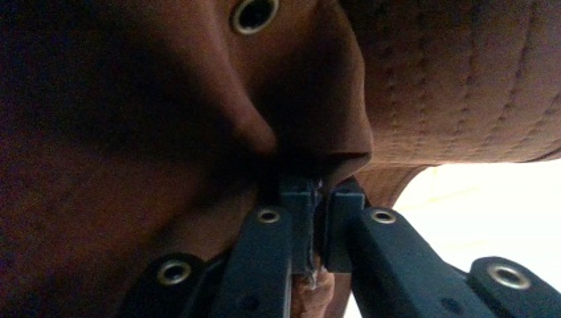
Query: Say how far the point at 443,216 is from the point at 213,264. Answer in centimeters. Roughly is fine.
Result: Roughly 38 cm
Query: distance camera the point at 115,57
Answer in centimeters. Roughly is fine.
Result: Roughly 7 cm
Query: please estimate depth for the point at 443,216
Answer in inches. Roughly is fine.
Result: Roughly 14 in
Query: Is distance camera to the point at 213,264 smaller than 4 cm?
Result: No
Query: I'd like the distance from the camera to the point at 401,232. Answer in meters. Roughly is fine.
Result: Roughly 0.07 m
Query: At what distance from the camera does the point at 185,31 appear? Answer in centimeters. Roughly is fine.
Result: Roughly 7 cm
